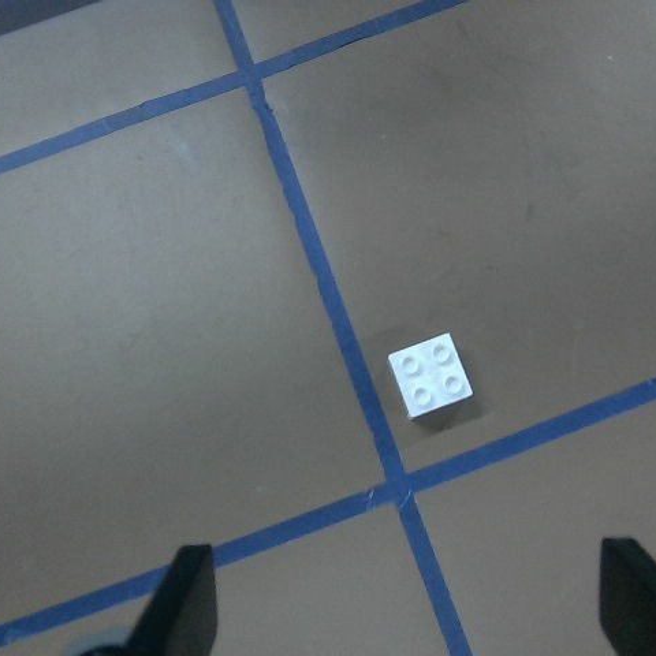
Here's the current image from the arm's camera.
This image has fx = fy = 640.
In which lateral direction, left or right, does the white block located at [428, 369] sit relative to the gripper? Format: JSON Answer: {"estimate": "right"}
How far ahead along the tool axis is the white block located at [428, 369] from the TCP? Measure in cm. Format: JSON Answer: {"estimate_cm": 14.7}
